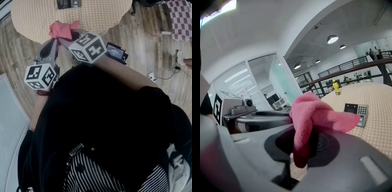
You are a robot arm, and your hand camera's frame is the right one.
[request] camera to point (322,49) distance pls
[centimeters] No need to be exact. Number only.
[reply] 451
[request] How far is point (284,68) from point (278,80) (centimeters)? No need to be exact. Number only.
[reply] 99
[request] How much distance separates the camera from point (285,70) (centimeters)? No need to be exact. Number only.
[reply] 187
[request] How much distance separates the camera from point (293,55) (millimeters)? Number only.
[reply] 4708
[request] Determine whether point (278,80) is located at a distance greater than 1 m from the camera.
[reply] Yes
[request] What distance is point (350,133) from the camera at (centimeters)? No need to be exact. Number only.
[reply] 22
